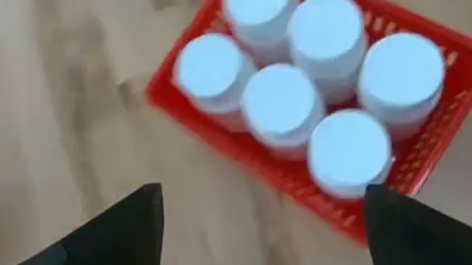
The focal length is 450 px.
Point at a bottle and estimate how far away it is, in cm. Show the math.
Position in the image: (326, 25)
Edge pixels: (291, 54), (366, 44)
Size in the image = √((366 − 291)² + (54 − 44)²) = 76 px
True size ≈ 3.8 cm
Distance from the camera = focal length × true size ÷ size in the image = 450 × 3.8 ÷ 76 = 22.5 cm
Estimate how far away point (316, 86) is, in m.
0.240
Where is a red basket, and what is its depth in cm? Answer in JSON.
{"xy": [471, 58], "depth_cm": 22.0}
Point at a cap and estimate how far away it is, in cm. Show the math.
Position in the image: (351, 146)
Edge pixels: (349, 109), (349, 198)
Size in the image = 198 − 109 = 89 px
True size ≈ 4.2 cm
Distance from the camera = focal length × true size ÷ size in the image = 450 × 4.2 ÷ 89 = 21.2 cm
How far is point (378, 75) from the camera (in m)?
0.211
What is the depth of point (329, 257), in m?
0.265
